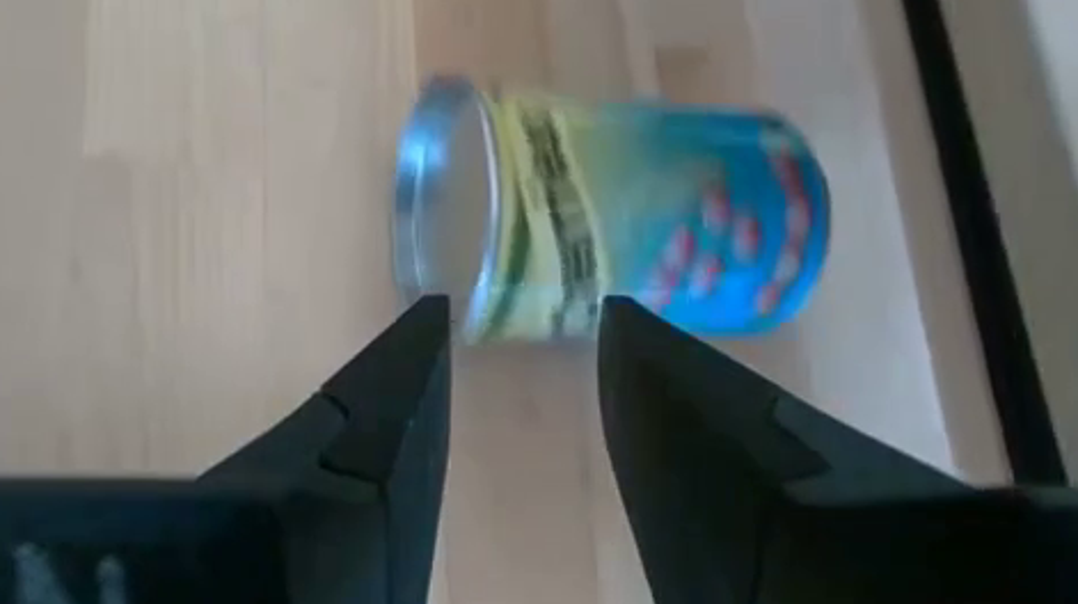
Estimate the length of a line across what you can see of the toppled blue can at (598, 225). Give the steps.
Physical size ≈ 10.6 cm
Opposite edges: (395, 203), (827, 251)
Size in pixels = sqrt((827 - 395)^2 + (251 - 203)^2) = 435 px
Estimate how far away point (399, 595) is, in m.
0.068
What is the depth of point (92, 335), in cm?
17.5
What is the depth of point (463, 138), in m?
0.166
